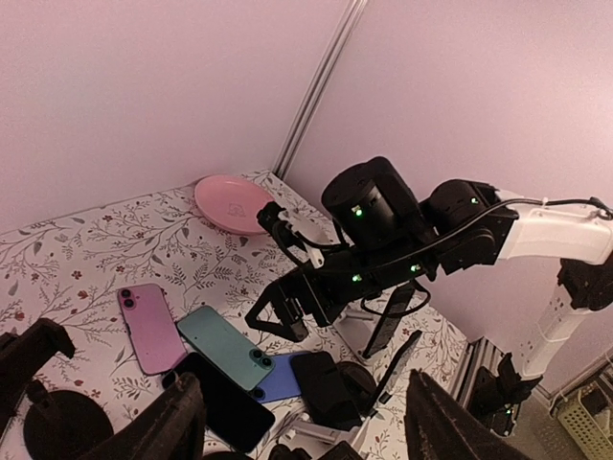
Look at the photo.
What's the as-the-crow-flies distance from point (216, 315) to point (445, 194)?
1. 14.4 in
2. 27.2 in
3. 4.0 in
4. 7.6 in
1.
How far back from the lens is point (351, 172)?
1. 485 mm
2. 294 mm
2.
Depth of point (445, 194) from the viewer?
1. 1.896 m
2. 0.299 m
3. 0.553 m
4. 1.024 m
2.
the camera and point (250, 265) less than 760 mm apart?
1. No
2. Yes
2.
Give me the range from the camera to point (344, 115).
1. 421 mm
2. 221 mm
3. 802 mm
3.
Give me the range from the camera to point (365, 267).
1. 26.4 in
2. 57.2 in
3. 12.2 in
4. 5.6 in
3.
